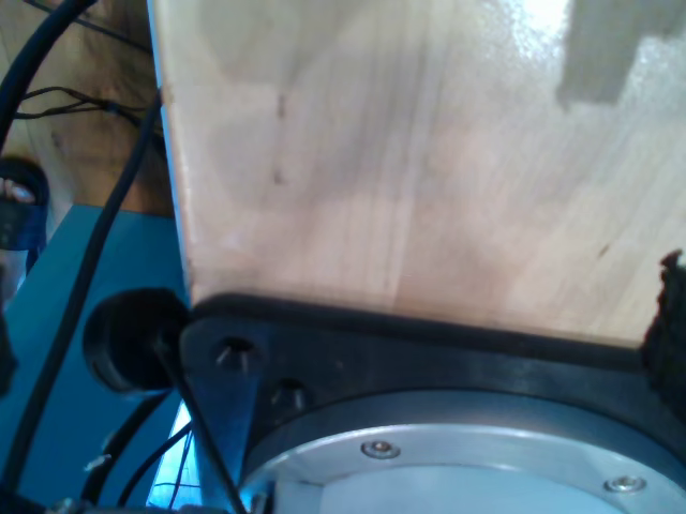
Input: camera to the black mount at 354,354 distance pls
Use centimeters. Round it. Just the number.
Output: 13
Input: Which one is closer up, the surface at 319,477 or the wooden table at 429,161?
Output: wooden table at 429,161
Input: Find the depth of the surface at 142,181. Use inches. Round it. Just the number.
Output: 43
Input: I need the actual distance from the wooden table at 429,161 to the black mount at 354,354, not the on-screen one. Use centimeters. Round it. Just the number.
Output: 5
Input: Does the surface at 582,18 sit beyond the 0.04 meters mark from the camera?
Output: Yep
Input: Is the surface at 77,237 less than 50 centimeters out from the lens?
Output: Nope
